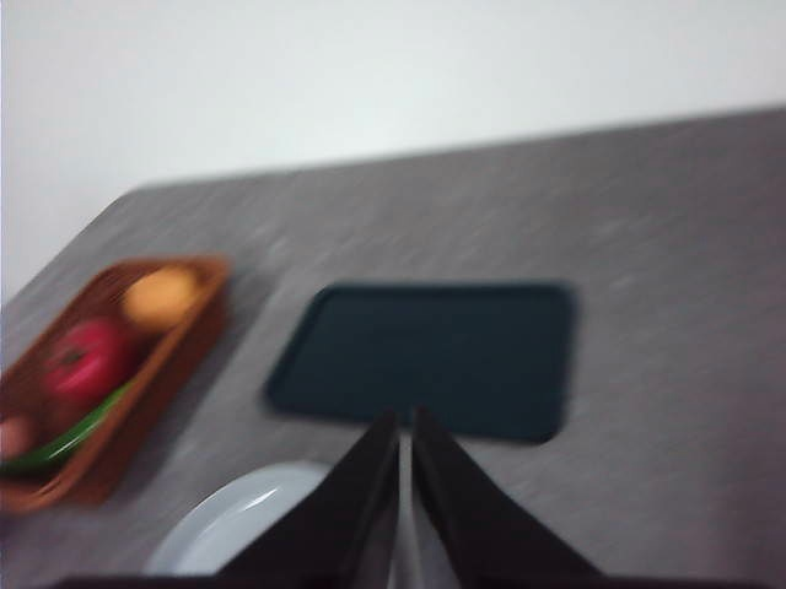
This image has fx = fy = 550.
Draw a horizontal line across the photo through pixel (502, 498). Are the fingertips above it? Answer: yes
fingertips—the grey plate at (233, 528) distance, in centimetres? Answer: 34.6 cm
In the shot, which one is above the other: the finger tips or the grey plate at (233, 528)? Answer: the finger tips
